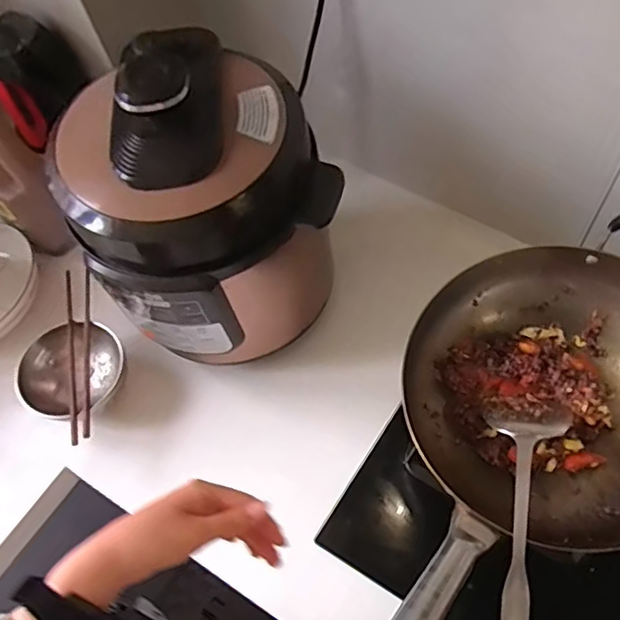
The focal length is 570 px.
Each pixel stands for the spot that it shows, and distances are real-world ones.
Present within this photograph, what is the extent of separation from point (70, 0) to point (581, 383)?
74.6 cm

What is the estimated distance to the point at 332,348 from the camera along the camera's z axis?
2.777 ft

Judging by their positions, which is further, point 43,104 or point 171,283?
point 43,104

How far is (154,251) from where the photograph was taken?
23.31 inches

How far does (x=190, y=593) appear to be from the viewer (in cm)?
138.4

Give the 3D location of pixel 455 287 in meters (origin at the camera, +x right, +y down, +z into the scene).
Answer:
(0.156, -0.020, 0.605)

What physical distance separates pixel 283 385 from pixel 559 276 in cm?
38.9

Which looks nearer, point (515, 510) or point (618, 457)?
point (515, 510)

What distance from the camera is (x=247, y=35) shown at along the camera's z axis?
0.78m

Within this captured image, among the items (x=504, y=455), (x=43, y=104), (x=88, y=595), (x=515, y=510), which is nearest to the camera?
(x=88, y=595)

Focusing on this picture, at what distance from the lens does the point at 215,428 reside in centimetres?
75.9

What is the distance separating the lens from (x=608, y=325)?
2.065ft

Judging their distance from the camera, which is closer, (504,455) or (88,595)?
(88,595)

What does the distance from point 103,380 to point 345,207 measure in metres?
0.41

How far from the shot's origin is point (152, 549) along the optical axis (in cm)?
42.0

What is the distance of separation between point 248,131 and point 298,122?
5.3cm

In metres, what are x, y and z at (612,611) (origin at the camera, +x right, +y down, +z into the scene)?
(0.369, 0.367, 0.625)

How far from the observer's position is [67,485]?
2.379 feet

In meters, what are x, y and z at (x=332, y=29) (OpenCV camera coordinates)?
(0.030, -0.324, 0.733)

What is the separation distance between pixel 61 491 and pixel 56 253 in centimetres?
36.7

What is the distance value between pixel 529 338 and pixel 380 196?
12.99 inches

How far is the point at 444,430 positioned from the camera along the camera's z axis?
0.60 m

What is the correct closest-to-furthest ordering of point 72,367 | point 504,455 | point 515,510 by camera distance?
point 515,510, point 504,455, point 72,367
